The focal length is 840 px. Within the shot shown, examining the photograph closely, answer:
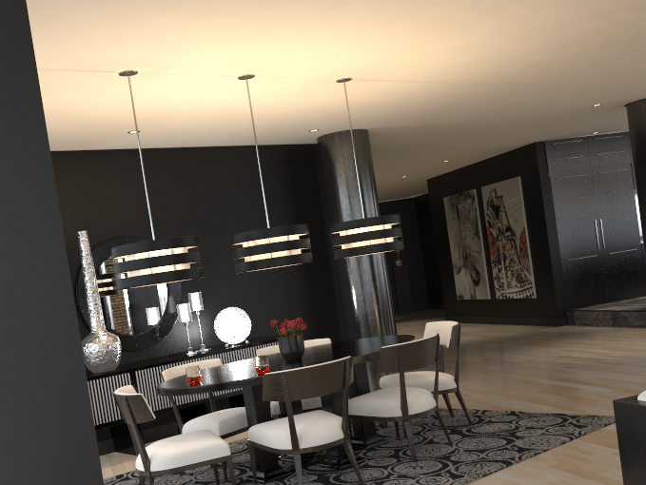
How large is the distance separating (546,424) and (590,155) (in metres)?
7.65

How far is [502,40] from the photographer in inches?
236

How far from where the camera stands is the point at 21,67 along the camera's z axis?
1.93m

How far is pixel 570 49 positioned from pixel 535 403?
281cm

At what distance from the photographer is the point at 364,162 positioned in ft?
29.1

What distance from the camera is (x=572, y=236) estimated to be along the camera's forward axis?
41.5 ft

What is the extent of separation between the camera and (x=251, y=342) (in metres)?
7.87

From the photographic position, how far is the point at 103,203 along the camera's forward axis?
7643 mm

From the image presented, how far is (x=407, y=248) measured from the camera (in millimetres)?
20368

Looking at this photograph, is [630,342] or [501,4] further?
[630,342]

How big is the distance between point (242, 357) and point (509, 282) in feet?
23.1

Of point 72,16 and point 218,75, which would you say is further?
point 218,75

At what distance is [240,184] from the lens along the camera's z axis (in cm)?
866

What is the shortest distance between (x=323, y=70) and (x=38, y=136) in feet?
14.0

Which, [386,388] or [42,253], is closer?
[42,253]

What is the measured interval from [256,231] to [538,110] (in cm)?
508

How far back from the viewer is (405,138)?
1010 centimetres

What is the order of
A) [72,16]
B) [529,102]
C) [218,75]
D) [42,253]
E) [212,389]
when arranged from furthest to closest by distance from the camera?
[529,102]
[218,75]
[212,389]
[72,16]
[42,253]

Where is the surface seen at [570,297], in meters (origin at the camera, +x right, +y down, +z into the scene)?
(3.65, 0.82, 12.56)

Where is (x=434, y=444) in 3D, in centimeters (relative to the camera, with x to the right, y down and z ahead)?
(79, 143, 586)

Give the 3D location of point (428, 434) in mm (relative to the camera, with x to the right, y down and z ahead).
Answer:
(791, 1435, 6229)

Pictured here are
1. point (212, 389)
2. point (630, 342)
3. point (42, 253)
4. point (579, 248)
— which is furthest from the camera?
point (579, 248)

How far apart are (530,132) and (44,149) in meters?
10.1
